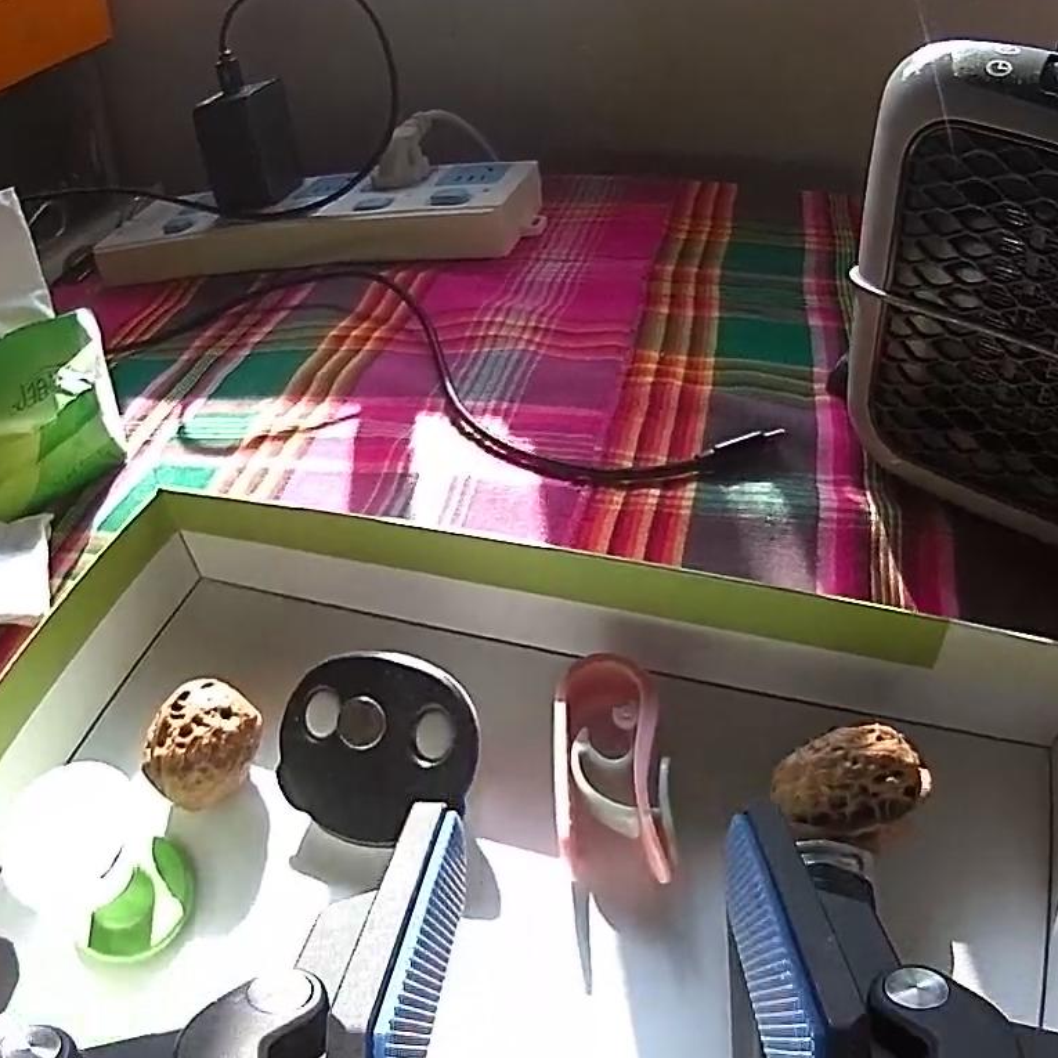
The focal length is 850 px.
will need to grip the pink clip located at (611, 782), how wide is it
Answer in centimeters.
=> Roughly 2.2 centimeters.
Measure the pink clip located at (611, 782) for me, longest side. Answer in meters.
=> Around 0.054 meters long.
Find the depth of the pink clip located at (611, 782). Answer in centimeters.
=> The pink clip located at (611, 782) sits about 17.1 centimeters away.
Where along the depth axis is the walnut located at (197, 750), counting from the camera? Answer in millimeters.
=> Maybe 168 millimeters.
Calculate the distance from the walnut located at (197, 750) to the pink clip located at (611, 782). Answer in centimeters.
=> They're about 8.9 centimeters apart.
